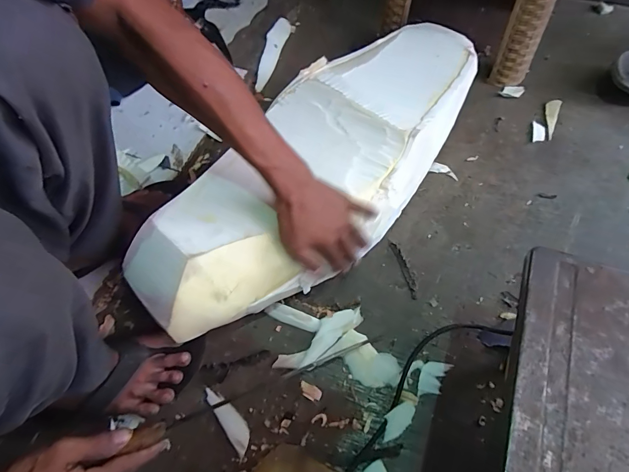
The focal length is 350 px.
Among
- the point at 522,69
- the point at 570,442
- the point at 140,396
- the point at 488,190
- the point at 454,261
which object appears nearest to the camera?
the point at 570,442

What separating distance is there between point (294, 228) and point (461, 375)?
0.316m

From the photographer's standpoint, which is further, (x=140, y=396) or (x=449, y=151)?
(x=449, y=151)

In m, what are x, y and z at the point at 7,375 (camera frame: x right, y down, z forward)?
(-0.171, 0.078, 0.196)

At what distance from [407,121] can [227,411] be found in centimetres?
51.1

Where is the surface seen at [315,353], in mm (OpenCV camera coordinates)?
(1, 174, 520)

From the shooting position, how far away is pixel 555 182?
24.67 inches

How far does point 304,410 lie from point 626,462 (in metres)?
0.349

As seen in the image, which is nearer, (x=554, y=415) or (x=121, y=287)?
(x=554, y=415)

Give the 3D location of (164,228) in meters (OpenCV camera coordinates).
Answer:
(-0.192, -0.009, 0.449)

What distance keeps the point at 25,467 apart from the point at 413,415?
0.440 meters

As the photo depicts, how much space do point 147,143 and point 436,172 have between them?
0.580 metres

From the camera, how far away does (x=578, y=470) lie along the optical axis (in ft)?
0.804

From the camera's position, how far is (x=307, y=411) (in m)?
0.490

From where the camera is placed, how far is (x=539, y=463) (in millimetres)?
249

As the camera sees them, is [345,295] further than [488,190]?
No

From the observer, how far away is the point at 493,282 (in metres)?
0.552

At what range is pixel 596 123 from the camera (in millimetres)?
684

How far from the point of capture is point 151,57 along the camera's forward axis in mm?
345

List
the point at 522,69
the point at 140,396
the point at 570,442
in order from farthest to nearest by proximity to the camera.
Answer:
1. the point at 522,69
2. the point at 140,396
3. the point at 570,442

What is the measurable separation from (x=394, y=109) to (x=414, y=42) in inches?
8.14

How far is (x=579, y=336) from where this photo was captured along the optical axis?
28.3cm

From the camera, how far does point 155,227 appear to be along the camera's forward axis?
0.449m
